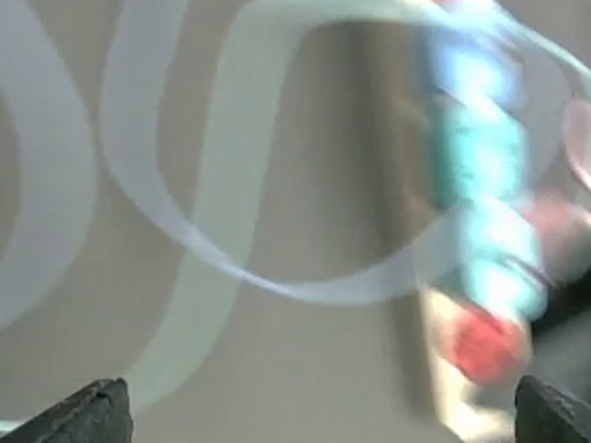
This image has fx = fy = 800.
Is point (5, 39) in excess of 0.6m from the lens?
No
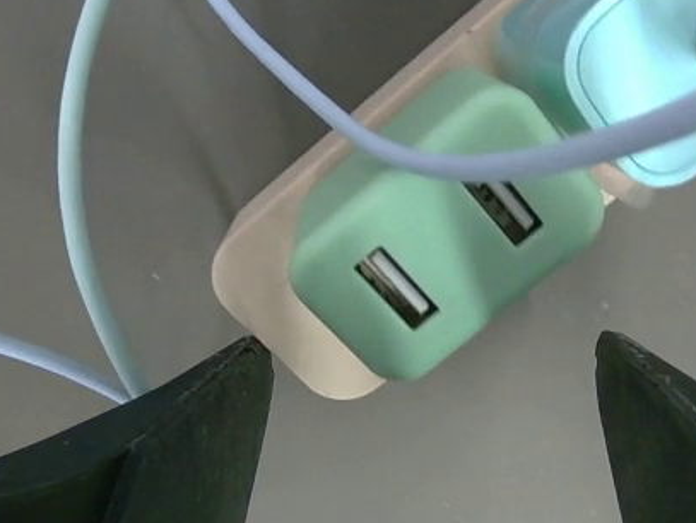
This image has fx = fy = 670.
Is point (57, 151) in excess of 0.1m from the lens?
Yes
